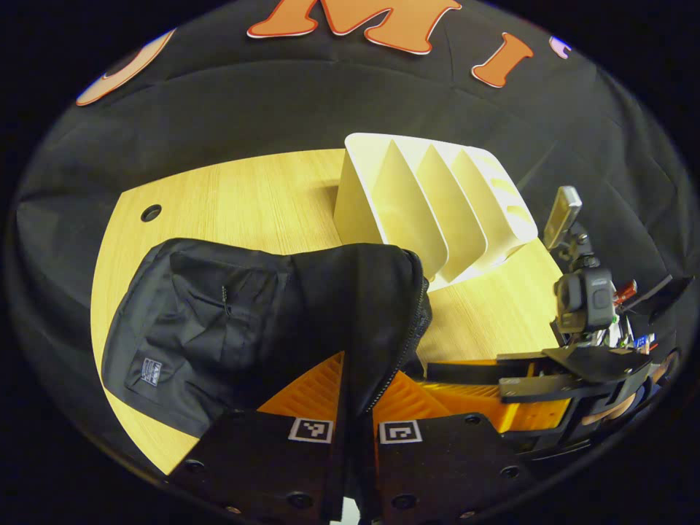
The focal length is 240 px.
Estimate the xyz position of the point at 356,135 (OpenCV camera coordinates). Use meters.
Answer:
(0.009, -0.231, 0.325)

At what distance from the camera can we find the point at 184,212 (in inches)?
16.05

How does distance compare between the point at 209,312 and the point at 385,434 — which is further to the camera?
the point at 209,312

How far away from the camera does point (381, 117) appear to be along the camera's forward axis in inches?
21.15

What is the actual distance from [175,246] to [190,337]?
161 mm

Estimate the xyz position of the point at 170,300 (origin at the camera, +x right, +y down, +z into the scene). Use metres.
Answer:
(-0.250, 0.057, 0.250)

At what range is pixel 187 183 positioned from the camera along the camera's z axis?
1.505ft

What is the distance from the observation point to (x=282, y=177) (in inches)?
19.85

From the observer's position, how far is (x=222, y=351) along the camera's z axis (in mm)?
239

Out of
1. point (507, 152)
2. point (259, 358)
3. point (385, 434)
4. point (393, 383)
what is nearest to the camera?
point (385, 434)

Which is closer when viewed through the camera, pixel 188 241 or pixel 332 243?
pixel 188 241

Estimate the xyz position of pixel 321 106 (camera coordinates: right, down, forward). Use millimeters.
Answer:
(-71, -436, 453)

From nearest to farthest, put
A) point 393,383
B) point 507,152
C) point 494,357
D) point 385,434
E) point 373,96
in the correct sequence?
point 385,434, point 393,383, point 494,357, point 373,96, point 507,152

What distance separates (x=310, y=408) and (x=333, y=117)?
656 millimetres

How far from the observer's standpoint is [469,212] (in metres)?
0.340

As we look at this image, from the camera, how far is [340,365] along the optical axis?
0.119m

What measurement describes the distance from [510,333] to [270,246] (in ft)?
1.656

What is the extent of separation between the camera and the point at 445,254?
0.290 m

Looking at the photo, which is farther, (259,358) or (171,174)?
(171,174)

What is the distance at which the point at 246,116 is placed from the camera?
1.330 ft

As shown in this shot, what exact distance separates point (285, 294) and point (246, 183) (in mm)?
353

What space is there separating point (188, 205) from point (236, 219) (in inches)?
5.75

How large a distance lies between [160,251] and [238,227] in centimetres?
16.5
